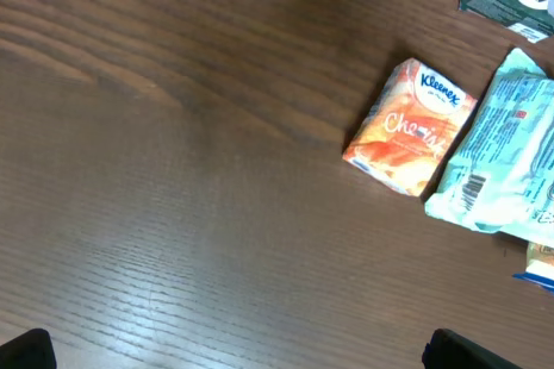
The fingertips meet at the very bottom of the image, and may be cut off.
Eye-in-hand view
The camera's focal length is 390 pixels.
(1) State the gripper-frame displacement from the fingertips to the orange Kleenex pack.
Solution: right: 0.116 metres, up: 0.026 metres and forward: 0.174 metres
(2) depth of the green box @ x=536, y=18
Solution: 0.249 metres
(3) Measure the gap from the fingertips to the green packet @ x=499, y=188.
Solution: 0.227 metres
(4) Tell me the sideways distance I'd have to cover to line up with the green box.
Solution: right: 0.196 metres
(5) My camera shows the green box; should I move up or down in this frame to point straight at it?
Solution: up
